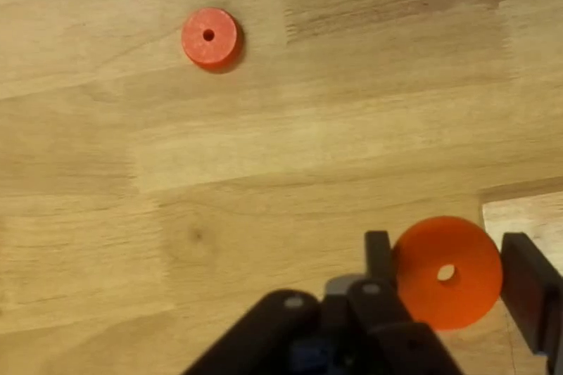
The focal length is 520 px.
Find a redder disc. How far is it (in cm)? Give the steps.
Location: (220, 50)
Edge pixels: (212, 7), (212, 72)
Size in the image = 72 - 7 = 65 px
True size: about 3.9 cm
Distance from the camera = focal length * true size / size in the image = 520 * 3.9 / 65 = 31.2 cm
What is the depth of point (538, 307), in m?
0.14
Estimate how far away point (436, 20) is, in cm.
31.5
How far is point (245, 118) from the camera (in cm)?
32.4
